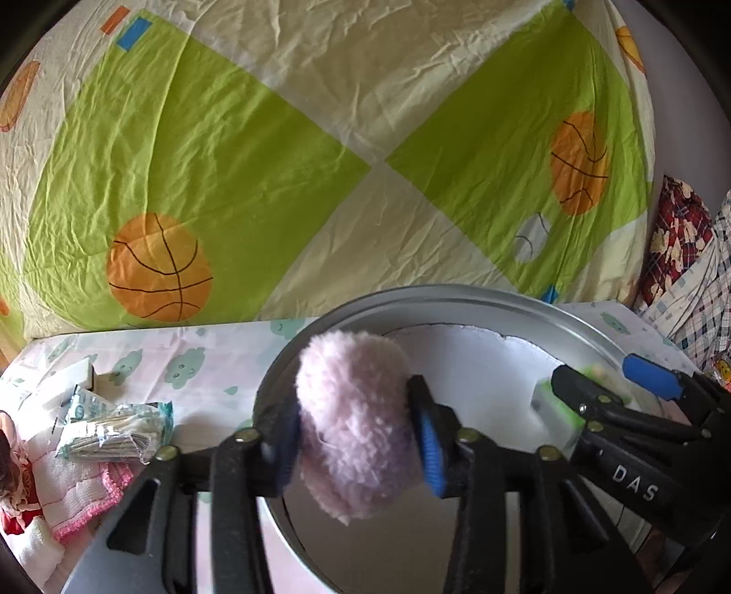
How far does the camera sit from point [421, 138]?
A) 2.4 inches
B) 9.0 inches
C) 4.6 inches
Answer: B
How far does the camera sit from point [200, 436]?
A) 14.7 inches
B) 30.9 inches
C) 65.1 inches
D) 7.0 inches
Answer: D
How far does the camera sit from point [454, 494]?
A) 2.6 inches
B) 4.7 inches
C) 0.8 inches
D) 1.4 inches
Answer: A
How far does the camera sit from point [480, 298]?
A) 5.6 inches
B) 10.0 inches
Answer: B
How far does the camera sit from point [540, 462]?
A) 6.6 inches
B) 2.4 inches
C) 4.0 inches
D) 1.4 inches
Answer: B
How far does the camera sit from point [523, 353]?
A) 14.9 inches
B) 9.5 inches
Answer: B
